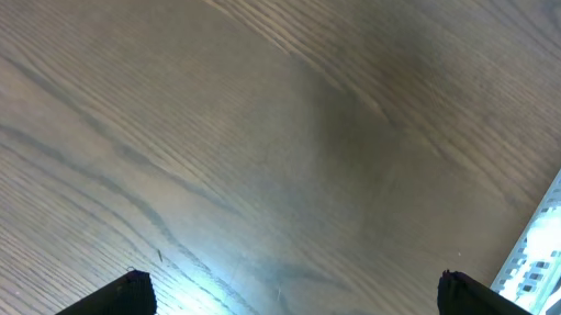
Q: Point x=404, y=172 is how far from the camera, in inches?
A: 15.7
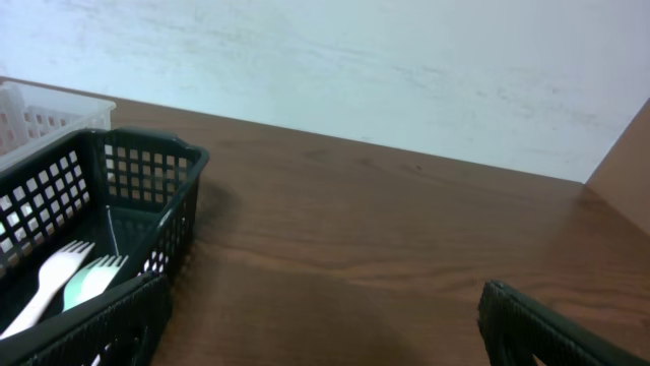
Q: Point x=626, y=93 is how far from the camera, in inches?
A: 21.9
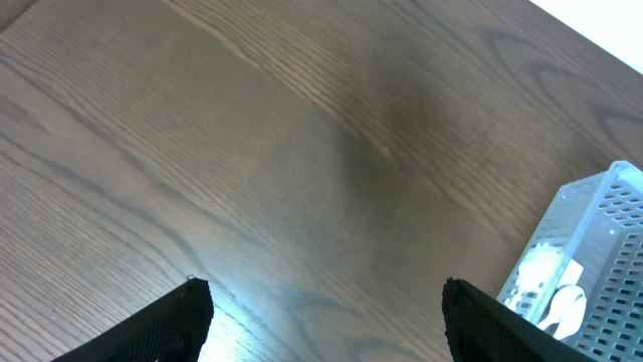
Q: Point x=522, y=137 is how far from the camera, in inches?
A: 17.9
